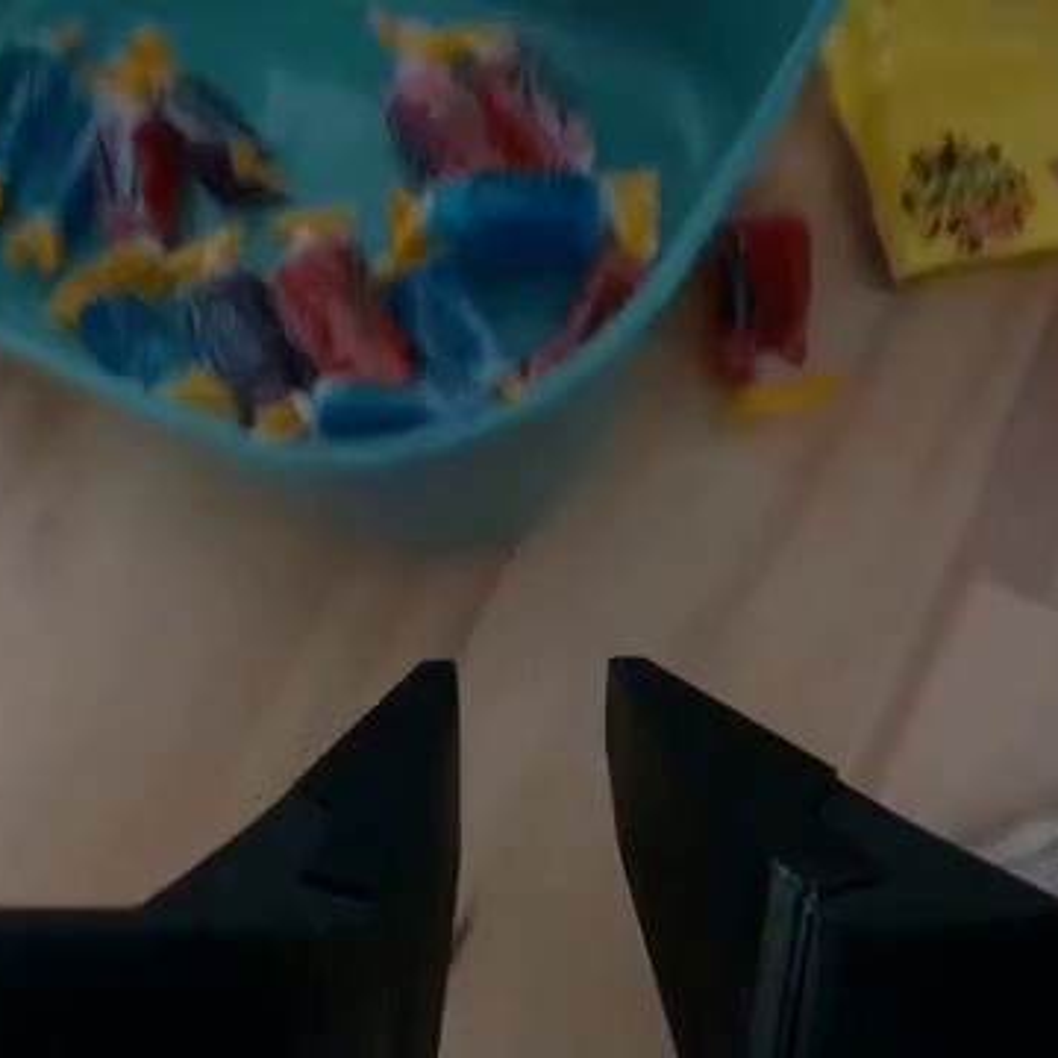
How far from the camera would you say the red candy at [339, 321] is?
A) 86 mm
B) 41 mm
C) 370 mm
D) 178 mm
D
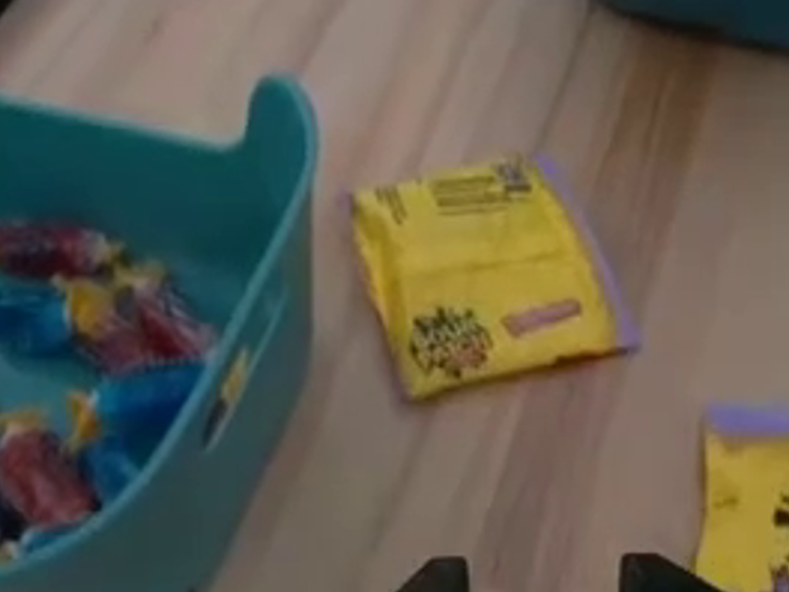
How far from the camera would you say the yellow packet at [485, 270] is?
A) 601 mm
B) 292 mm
B
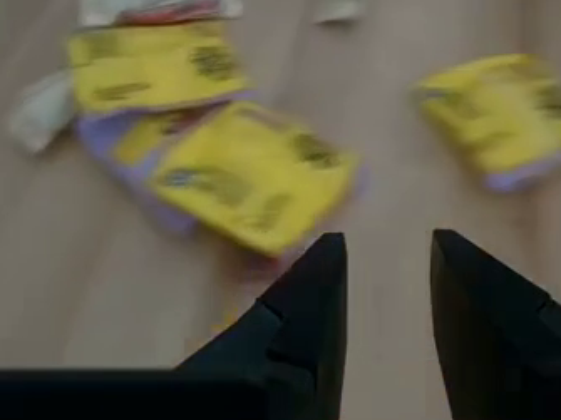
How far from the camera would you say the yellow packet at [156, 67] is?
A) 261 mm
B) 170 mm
A
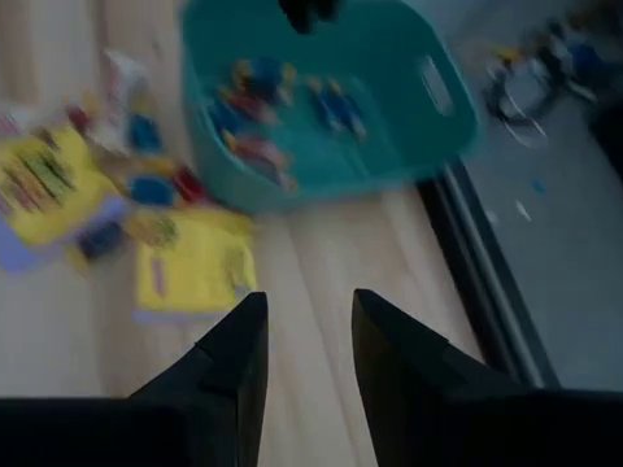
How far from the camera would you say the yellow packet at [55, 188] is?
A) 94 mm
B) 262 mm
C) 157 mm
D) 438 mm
B
